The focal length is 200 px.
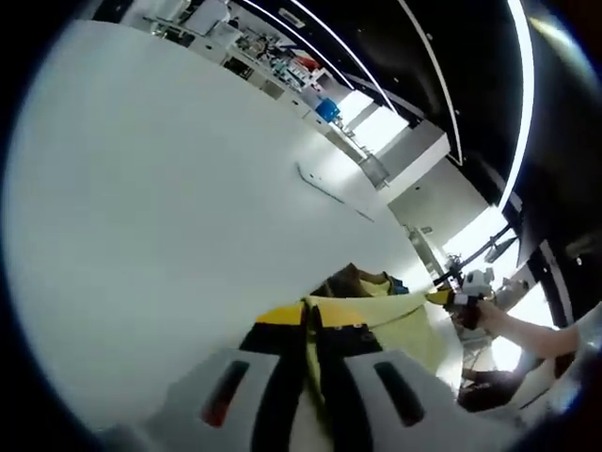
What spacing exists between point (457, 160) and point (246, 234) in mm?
5696

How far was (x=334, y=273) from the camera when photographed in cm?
22.3

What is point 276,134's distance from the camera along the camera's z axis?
1.352 ft

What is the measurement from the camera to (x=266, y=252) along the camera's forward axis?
0.173 m

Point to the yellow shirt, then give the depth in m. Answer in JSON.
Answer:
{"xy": [395, 320], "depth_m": 0.221}

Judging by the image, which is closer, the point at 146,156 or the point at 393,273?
the point at 146,156

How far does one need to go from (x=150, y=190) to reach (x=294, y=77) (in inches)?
249.69

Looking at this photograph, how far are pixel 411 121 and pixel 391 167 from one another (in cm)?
206.3

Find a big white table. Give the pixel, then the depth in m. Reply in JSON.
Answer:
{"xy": [142, 188], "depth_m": 0.110}

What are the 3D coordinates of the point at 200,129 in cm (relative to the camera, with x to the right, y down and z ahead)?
(-14.2, -11.9, 21.4)

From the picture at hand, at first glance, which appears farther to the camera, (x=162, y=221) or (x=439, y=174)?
(x=439, y=174)

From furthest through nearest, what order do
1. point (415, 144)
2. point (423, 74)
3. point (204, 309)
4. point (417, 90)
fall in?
point (415, 144)
point (417, 90)
point (423, 74)
point (204, 309)

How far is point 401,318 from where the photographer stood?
235mm

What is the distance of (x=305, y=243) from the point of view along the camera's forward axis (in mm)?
227

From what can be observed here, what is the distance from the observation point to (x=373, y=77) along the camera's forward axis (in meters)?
4.225

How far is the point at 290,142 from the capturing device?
0.445 metres

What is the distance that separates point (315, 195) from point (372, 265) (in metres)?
0.157

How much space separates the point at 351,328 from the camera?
0.278ft

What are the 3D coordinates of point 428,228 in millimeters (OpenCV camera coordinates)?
(2072, 140, 3005)
